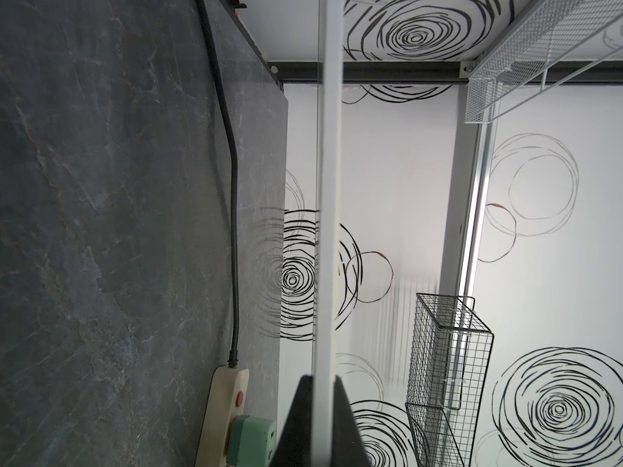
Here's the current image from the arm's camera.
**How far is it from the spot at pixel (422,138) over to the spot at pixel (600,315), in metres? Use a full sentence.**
Measured in 3D, the distance from the spot at pixel (422,138) to the spot at pixel (600,315) is 0.538 metres.

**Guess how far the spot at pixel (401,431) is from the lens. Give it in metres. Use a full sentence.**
Seen from the camera, the spot at pixel (401,431) lies at a depth of 0.670 metres.

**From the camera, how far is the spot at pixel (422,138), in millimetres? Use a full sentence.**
From the lens, the spot at pixel (422,138) is about 577 millimetres away.

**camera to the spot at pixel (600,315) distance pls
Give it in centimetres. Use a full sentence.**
The camera is separated from the spot at pixel (600,315) by 54.9 centimetres.

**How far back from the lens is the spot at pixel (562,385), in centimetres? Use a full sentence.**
Measured from the camera, the spot at pixel (562,385) is 57.7 centimetres away.

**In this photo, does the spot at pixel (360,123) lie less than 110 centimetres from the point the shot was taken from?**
Yep.

